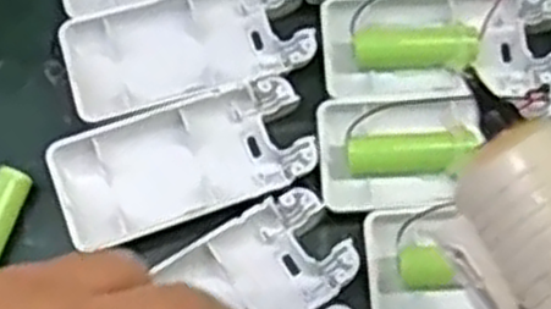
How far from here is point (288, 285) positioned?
1.185 ft

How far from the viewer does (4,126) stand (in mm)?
390

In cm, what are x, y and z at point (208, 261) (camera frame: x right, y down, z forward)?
(-2.5, 4.0, 36.4)

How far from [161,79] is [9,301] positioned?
0.486 ft

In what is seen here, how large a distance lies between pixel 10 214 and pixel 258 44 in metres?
0.118

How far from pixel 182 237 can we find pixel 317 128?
0.065 m

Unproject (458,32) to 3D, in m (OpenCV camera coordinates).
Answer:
(0.073, -0.048, 0.384)

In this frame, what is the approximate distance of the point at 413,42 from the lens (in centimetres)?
38.7

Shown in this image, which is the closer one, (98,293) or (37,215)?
(98,293)

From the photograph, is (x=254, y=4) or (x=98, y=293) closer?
(x=98, y=293)

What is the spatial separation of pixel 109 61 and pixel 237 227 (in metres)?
0.090

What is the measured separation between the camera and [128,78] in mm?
398

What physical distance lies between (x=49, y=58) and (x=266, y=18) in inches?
3.50

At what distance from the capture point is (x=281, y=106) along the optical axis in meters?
0.379

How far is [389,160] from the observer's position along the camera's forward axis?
0.364 meters

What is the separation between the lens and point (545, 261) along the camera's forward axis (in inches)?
9.43

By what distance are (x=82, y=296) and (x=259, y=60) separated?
0.479 ft

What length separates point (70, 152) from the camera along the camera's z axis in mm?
370

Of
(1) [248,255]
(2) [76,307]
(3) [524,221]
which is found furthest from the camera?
(1) [248,255]

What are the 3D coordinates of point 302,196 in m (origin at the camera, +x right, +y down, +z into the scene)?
(0.010, 0.015, 0.363)

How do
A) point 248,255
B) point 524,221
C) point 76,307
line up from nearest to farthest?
point 524,221, point 76,307, point 248,255

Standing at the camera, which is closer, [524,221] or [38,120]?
[524,221]

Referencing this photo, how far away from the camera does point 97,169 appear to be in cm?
37.3
